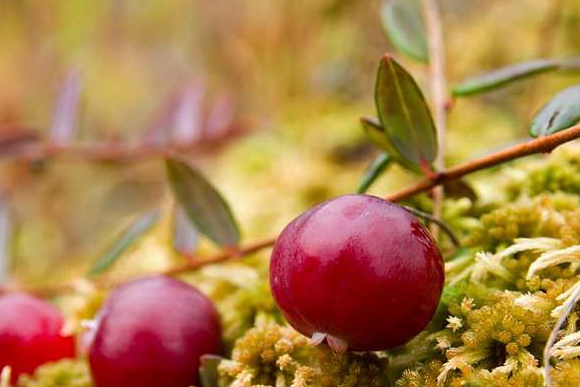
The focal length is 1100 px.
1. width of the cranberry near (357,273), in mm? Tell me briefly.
The cranberry near (357,273) has a width of 12 mm.
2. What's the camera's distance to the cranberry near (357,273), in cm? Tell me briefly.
From where the picture was taken, the cranberry near (357,273) is about 7.6 cm away.
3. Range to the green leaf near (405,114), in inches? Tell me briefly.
The green leaf near (405,114) appears at a camera distance of 3.4 in.
